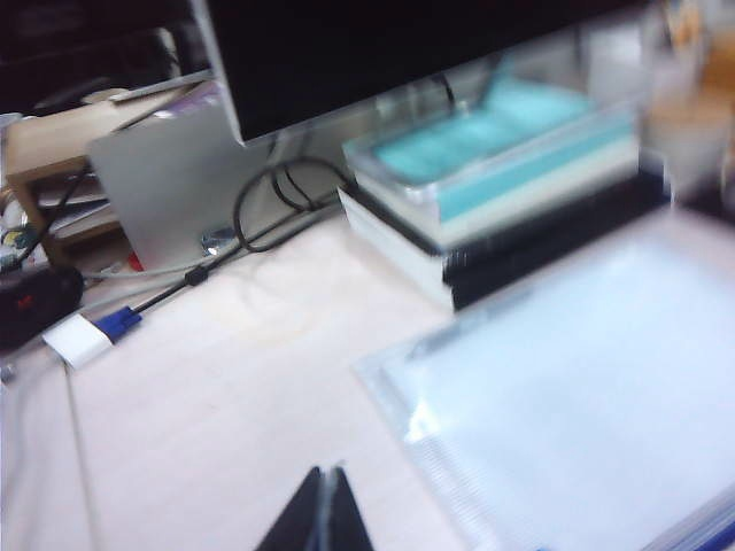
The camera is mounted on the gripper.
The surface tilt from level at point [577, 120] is 2°.
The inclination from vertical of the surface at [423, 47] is 3°.
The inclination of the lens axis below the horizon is 37°.
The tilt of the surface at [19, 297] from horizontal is 19°.
